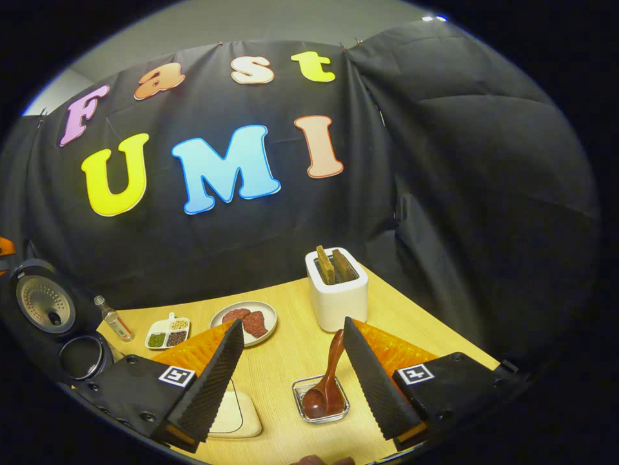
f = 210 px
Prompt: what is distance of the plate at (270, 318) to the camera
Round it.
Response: 52 cm

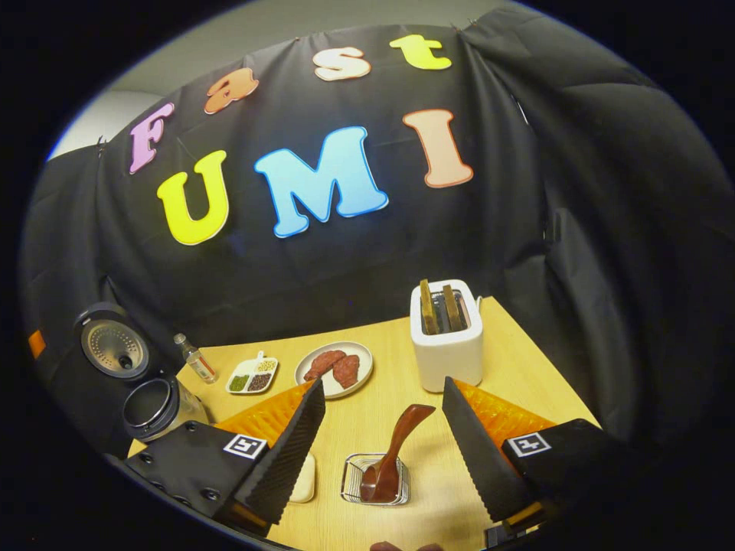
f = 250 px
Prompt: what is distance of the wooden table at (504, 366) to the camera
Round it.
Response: 40 cm

